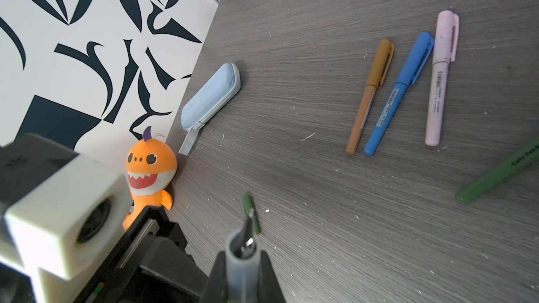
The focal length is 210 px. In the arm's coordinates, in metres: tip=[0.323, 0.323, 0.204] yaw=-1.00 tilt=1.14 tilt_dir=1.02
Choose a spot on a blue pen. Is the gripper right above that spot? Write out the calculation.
Blue pen: pixel (423, 45)
Where the gripper would land: (372, 263)
Error right in the picture ≈ 0.104 m
Error up in the picture ≈ 0.196 m
Picture right, in the arm's axes = (cos(yaw), sin(yaw)) = (cos(-1.00), sin(-1.00)) = (0.540, -0.841)
Picture up, in the arm's axes = (-sin(yaw), cos(yaw)) = (0.841, 0.540)
Move = error right × picture right + error up × picture up = 0.104 × (0.540, -0.841) + 0.196 × (0.841, 0.540) = (0.221, 0.018) m
New position = tip + move = (0.323, 0.323) + (0.221, 0.018) = (0.544, 0.341) m
Distance to move = √(0.221² + 0.018²) = 0.222 m
Lined up (within 0.02 m)? 0.222 ≥ 0.02, so no
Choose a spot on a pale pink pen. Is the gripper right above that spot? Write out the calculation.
Pale pink pen: pixel (446, 32)
Where the gripper would land: (372, 263)
Error right in the picture ≈ 0.124 m
Error up in the picture ≈ 0.199 m
Picture right, in the arm's axes = (cos(yaw), sin(yaw)) = (cos(-1.00), sin(-1.00)) = (0.540, -0.841)
Picture up, in the arm's axes = (-sin(yaw), cos(yaw)) = (0.841, 0.540)
Move = error right × picture right + error up × picture up = 0.124 × (0.540, -0.841) + 0.199 × (0.841, 0.540) = (0.234, 0.003) m
New position = tip + move = (0.323, 0.323) + (0.234, 0.003) = (0.557, 0.326) m
Distance to move = √(0.234² + 0.003²) = 0.234 m
Lined up (within 0.02 m)? 0.234 ≥ 0.02, so no
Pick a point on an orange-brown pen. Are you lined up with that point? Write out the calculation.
Orange-brown pen: pixel (383, 57)
Where the gripper would land: (372, 263)
Error right in the picture ≈ 0.068 m
Error up in the picture ≈ 0.205 m
Picture right, in the arm's axes = (cos(yaw), sin(yaw)) = (cos(-1.00), sin(-1.00)) = (0.540, -0.841)
Picture up, in the arm's axes = (-sin(yaw), cos(yaw)) = (0.841, 0.540)
Move = error right × picture right + error up × picture up = 0.068 × (0.540, -0.841) + 0.205 × (0.841, 0.540) = (0.209, 0.054) m
New position = tip + move = (0.323, 0.323) + (0.209, 0.054) = (0.532, 0.377) m
Distance to move = √(0.209² + 0.054²) = 0.216 m
Lined up (within 0.02 m)? 0.216 ≥ 0.02, so no
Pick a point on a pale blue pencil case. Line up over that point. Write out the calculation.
Pale blue pencil case: pixel (222, 86)
Where the gripper would land: (372, 263)
Error right in the picture ≈ -0.193 m
Error up in the picture ≈ 0.294 m
Picture right, in the arm's axes = (cos(yaw), sin(yaw)) = (cos(-1.00), sin(-1.00)) = (0.540, -0.841)
Picture up, in the arm's axes = (-sin(yaw), cos(yaw)) = (0.841, 0.540)
Move = error right × picture right + error up × picture up = -0.193 × (0.540, -0.841) + 0.294 × (0.841, 0.540) = (0.143, 0.321) m
New position = tip + move = (0.323, 0.323) + (0.143, 0.321) = (0.466, 0.644) m
Distance to move = √(0.143² + 0.321²) = 0.351 m
Lined up to begin with (within 0.02 m)? 0.351 ≥ 0.02, so no
